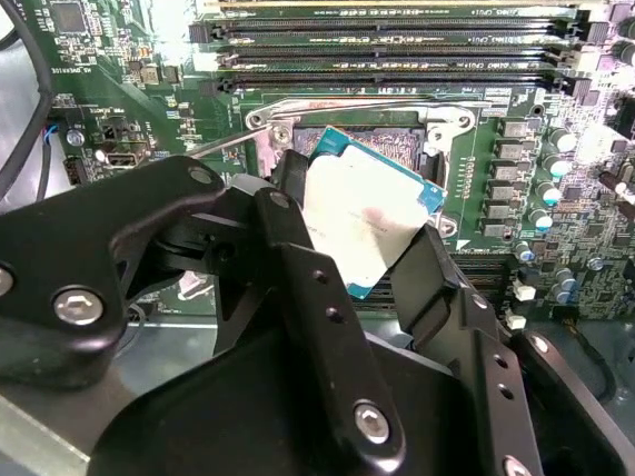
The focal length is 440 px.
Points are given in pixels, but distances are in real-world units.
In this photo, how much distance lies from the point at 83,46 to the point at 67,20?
0.011 meters

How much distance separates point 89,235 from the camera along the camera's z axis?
7.3 cm

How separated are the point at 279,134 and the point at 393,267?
83 mm

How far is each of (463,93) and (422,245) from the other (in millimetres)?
84

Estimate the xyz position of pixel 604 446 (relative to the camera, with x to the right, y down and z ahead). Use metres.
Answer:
(0.056, 0.040, 0.084)

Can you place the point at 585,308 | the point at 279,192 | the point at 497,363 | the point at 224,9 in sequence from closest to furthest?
the point at 497,363 < the point at 279,192 < the point at 224,9 < the point at 585,308

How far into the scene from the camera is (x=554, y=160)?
19.7 centimetres

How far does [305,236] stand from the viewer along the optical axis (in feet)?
0.331

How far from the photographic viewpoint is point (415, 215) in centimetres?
14.4

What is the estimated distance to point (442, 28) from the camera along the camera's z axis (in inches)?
6.89

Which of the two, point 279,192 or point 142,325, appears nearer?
point 279,192

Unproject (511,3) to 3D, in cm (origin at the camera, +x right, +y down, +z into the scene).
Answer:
(7.5, -9.1, 16.9)

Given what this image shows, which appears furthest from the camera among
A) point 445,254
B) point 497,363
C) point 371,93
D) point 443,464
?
point 371,93

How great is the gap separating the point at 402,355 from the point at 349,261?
6.7 cm

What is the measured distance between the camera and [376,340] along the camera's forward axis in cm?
8.8

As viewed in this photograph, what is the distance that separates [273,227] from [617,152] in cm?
18.4

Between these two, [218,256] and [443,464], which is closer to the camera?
[443,464]

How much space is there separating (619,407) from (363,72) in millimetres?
196

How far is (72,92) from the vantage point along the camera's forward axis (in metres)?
0.199

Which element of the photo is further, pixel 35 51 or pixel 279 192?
pixel 35 51

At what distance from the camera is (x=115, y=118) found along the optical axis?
20.4cm

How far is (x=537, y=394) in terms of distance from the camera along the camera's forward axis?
0.101 metres

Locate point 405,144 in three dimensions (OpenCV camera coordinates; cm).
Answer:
(4.0, -4.3, 20.0)
